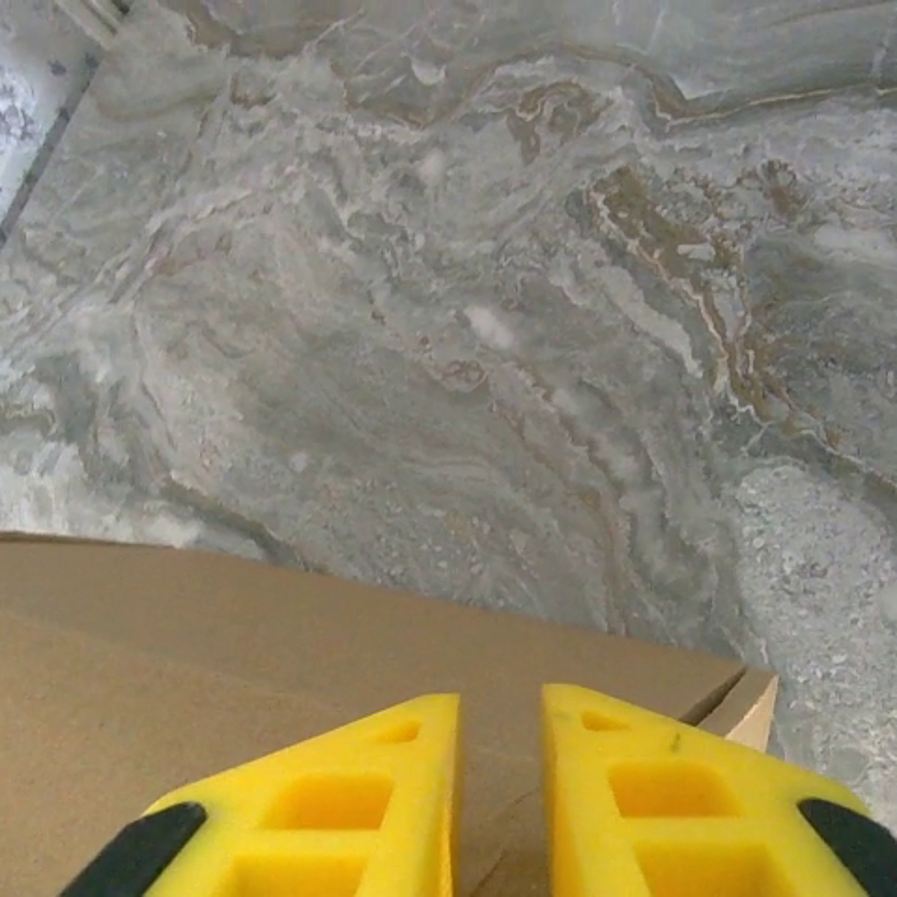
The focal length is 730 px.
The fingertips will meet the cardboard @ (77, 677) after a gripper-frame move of 3 inches to the left, 1 inch down and 2 inches forward.
